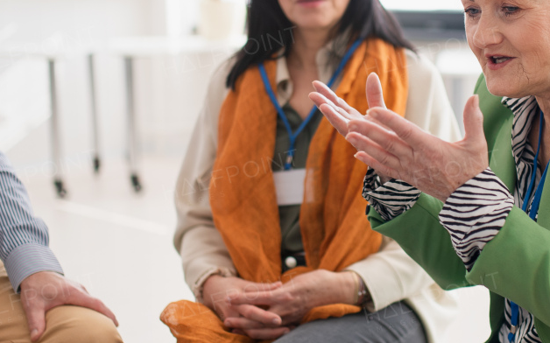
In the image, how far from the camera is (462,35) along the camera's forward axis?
4697 millimetres

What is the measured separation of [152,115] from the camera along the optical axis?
6209 mm

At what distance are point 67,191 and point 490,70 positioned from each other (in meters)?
4.23

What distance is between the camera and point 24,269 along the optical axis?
166cm

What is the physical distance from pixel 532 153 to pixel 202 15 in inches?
165

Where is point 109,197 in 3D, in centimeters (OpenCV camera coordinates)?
(-99, 15, 501)

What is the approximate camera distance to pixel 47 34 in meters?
5.68

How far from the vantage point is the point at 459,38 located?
479cm

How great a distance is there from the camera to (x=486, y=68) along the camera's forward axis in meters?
1.23

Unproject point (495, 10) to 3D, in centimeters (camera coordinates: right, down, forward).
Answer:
(33, -24, 118)

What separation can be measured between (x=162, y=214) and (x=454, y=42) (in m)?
2.00

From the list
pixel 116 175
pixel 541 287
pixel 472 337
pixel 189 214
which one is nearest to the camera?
pixel 541 287

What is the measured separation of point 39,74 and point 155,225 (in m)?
1.49

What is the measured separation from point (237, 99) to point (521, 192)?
30.0 inches

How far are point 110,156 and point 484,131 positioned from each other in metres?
4.91

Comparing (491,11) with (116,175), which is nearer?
(491,11)

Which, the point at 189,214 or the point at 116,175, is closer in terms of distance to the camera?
the point at 189,214

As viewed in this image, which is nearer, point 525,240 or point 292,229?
point 525,240

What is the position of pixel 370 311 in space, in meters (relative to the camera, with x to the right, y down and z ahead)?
(0.19, 0.28, 1.58)

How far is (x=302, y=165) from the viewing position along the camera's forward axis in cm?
179

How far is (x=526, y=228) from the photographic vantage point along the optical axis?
1052 millimetres

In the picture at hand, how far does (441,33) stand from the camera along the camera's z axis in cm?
494

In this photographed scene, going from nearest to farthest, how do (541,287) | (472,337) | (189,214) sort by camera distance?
(541,287) < (189,214) < (472,337)
